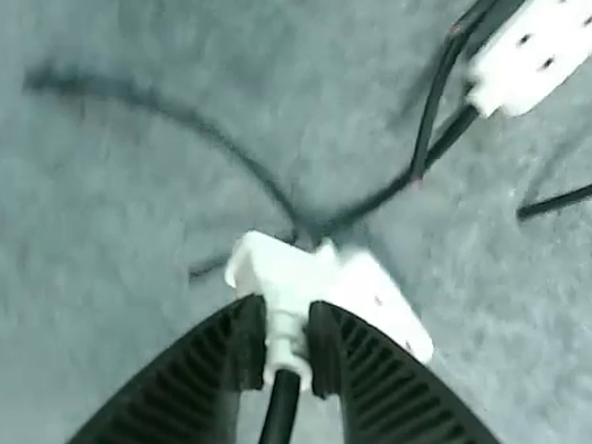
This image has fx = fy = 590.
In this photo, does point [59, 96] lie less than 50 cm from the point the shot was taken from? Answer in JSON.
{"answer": true}
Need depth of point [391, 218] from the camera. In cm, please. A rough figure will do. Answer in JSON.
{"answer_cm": 23}
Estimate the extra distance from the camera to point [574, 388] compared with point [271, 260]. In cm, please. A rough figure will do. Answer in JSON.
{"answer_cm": 9}
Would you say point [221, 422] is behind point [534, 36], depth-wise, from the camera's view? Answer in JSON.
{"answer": false}
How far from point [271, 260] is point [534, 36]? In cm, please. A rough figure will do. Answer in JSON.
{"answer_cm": 13}
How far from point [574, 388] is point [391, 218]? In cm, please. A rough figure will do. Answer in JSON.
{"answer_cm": 10}
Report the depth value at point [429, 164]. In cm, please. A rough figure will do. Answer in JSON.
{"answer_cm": 22}
